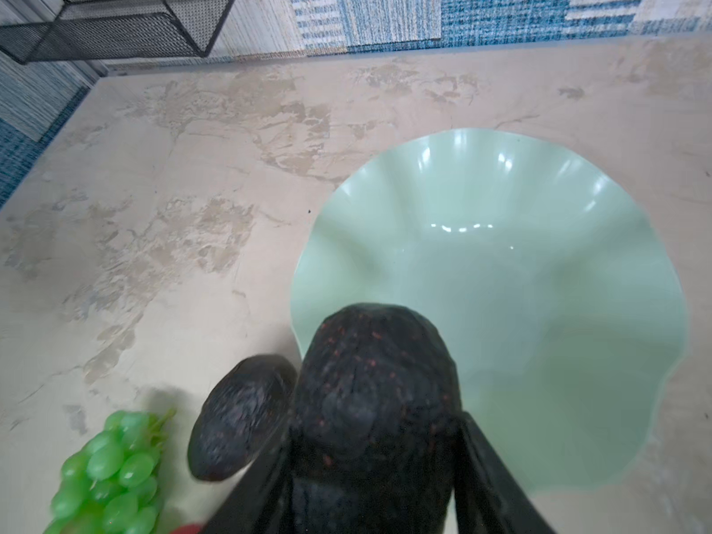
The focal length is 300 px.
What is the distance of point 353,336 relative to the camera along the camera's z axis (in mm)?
82

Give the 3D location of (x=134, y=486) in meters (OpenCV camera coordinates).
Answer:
(-0.148, 0.138, 0.214)

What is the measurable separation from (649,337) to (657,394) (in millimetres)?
30

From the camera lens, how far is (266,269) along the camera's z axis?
0.300 metres

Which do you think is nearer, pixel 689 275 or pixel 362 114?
pixel 689 275

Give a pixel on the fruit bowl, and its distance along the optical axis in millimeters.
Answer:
(530,258), 223 millimeters

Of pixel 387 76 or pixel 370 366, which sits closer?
pixel 370 366

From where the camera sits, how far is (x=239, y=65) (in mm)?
456

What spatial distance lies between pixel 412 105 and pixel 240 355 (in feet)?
0.989

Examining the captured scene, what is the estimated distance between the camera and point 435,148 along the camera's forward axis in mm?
229

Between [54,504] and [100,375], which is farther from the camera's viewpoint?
[100,375]

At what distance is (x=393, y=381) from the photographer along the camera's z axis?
7.4cm

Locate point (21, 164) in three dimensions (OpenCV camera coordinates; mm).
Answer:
(-551, -159, 532)

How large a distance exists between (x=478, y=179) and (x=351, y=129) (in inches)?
6.85

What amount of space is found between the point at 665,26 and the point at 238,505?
524 millimetres

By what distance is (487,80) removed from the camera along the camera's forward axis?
32.0 centimetres

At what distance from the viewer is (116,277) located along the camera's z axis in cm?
35.0

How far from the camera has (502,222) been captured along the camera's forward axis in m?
0.233
